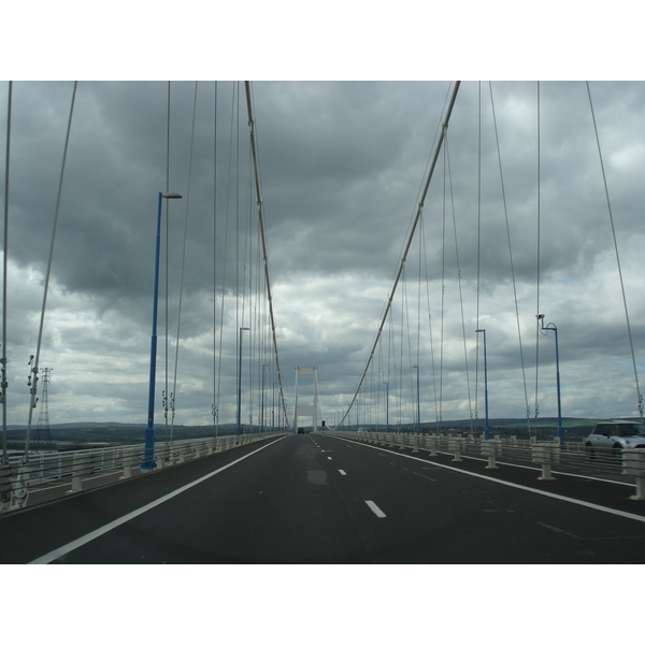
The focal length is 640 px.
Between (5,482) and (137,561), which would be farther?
(5,482)

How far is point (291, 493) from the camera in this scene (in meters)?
13.1

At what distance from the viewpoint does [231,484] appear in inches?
603

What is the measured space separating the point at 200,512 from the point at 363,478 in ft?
23.4

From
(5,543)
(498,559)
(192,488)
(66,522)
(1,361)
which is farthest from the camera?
(192,488)

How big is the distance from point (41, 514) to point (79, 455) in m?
3.25

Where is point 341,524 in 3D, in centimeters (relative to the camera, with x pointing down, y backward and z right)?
(280, -892, 26)

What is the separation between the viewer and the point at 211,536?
314 inches

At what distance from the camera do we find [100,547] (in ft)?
24.1

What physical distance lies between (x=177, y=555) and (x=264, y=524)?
7.43ft

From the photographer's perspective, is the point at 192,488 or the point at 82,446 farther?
the point at 82,446

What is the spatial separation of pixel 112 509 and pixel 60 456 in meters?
2.63

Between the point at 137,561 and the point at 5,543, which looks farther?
the point at 5,543

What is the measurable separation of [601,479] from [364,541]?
1105cm

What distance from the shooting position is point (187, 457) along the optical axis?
28.2 meters

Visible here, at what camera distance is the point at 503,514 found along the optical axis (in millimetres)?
9625

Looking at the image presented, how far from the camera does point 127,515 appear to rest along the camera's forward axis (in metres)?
9.93

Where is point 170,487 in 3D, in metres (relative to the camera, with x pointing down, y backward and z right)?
(3.73, -14.50, -3.44)

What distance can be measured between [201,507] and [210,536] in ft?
9.41

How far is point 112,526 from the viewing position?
350 inches

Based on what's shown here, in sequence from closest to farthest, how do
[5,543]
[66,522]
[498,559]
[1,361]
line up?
[498,559] → [5,543] → [66,522] → [1,361]

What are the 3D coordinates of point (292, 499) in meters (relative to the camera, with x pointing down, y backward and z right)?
(3.32, -12.07, -0.56)

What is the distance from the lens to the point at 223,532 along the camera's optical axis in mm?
8305
